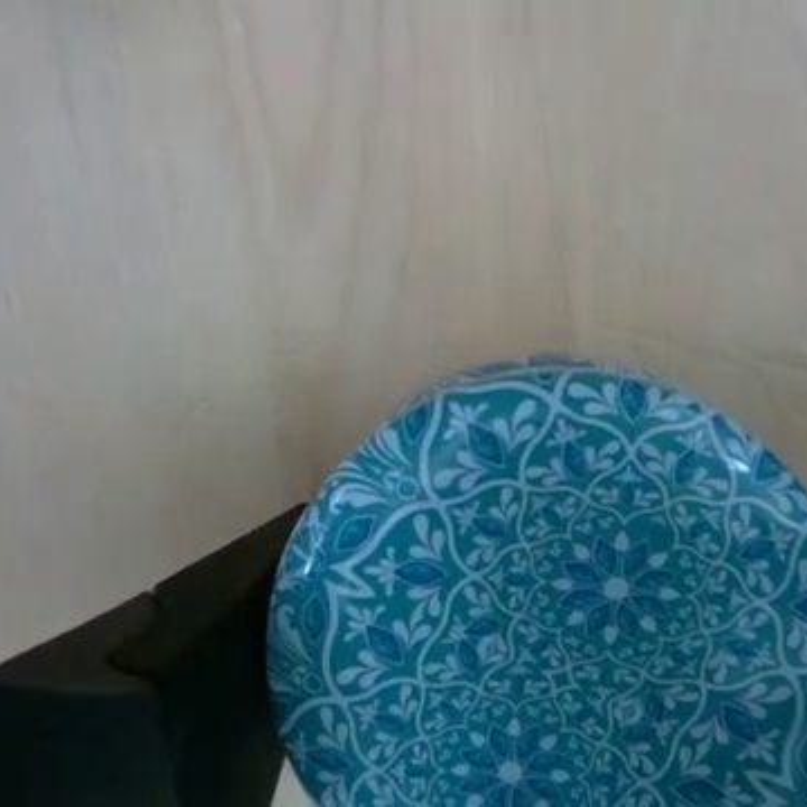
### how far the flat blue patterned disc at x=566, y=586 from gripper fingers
1.5 in

